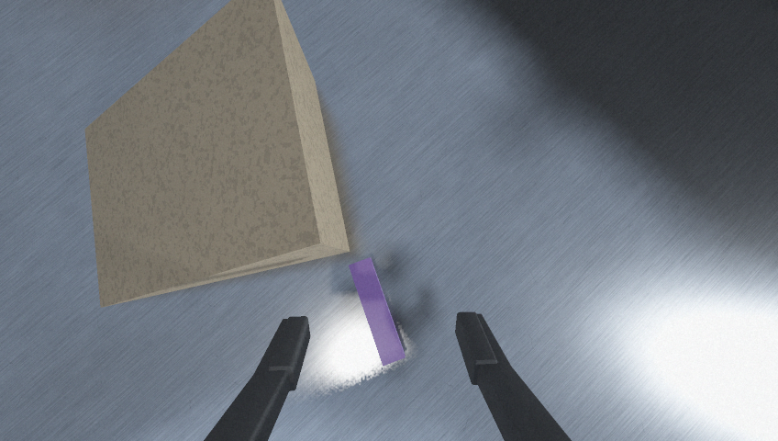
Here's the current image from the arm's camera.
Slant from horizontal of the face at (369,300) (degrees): 0°
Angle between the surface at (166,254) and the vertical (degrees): 63°
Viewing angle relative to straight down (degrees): 8°
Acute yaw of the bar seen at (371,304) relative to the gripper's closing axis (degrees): 71°
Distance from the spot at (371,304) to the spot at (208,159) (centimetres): 13.7 cm
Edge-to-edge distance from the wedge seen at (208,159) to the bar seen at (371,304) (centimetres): 1.0 cm
